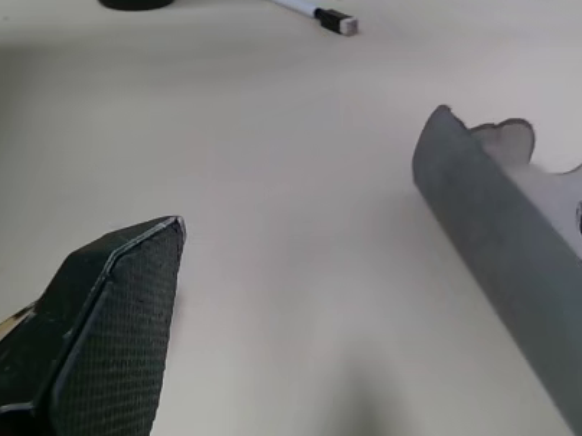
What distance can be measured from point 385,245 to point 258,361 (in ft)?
0.228

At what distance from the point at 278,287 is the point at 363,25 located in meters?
0.279

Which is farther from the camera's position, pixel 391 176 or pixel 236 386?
pixel 391 176

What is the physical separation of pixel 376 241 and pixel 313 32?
0.752ft

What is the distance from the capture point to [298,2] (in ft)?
1.397

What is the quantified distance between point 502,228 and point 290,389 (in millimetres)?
83

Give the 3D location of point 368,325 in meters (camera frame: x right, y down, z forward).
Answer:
(0.024, 0.033, 0.177)

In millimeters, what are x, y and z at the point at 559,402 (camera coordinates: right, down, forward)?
(73, 50, 151)

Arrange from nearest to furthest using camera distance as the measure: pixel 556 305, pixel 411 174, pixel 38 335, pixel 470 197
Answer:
pixel 38 335 → pixel 556 305 → pixel 470 197 → pixel 411 174

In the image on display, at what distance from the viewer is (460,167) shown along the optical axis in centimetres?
20.2

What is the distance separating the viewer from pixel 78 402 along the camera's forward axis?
64 mm

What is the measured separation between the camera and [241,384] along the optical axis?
0.159 meters

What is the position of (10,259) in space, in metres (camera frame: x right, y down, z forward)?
(-0.096, 0.014, 0.201)

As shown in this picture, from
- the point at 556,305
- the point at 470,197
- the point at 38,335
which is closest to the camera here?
the point at 38,335

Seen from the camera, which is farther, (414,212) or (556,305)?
(414,212)

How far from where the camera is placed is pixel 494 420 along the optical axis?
14.9cm

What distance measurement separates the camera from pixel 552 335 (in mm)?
153

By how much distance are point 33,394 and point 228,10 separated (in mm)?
409

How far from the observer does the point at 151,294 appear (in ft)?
0.282

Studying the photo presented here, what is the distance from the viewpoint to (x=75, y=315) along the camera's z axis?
0.067 meters

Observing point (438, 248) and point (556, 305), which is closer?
point (556, 305)

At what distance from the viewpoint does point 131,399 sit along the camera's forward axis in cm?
7.7
